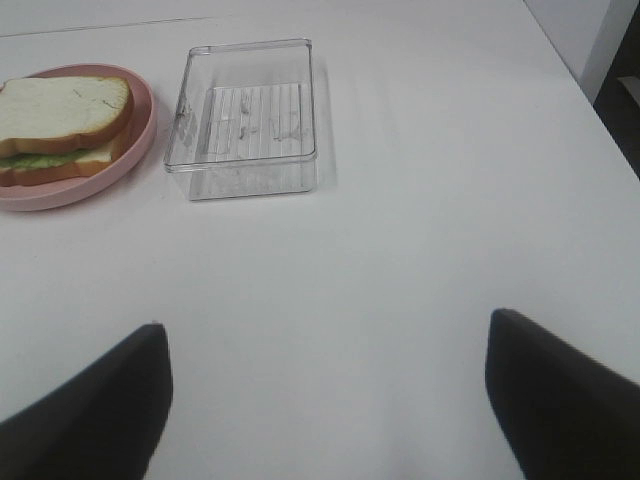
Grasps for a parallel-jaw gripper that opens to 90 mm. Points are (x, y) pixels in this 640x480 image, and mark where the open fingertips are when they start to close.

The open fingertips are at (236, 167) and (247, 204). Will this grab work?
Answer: Yes

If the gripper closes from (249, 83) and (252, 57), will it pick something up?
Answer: Yes

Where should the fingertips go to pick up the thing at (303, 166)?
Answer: [[169, 116], [210, 115]]

